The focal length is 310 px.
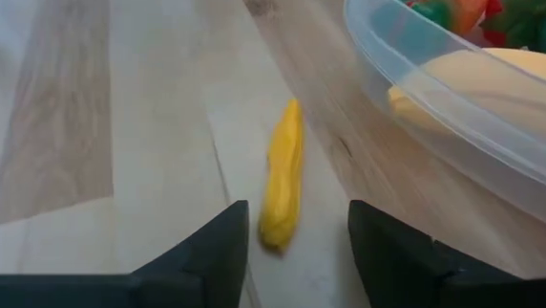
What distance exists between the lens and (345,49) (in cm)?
17.4

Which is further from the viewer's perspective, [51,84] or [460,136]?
[51,84]

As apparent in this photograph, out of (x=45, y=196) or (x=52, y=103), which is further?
(x=52, y=103)

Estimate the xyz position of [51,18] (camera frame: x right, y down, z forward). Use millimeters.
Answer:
(-142, -86, 197)

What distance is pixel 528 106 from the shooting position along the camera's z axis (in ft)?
0.293

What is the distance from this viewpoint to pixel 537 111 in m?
0.088

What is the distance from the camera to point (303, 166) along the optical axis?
0.416 ft

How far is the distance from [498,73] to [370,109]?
0.188 feet

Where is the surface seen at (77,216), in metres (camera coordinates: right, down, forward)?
(-0.072, 0.023, 0.113)

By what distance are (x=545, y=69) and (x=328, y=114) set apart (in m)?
0.079

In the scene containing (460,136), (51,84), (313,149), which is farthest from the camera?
(51,84)

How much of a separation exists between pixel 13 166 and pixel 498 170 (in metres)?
0.185

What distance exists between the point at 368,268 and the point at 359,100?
0.280 feet

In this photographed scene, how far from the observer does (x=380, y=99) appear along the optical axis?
15.0 centimetres

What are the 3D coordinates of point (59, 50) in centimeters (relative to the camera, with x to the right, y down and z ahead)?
(-12.2, -5.9, 17.6)

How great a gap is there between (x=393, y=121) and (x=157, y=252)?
11.3cm

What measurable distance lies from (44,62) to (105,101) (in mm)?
55

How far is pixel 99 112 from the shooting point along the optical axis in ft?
0.478

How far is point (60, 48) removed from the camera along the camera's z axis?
0.177 m

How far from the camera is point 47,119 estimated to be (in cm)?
14.3

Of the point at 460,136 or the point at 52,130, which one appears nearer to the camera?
the point at 460,136

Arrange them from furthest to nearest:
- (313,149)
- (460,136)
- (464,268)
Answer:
1. (313,149)
2. (460,136)
3. (464,268)

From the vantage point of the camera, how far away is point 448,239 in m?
0.109
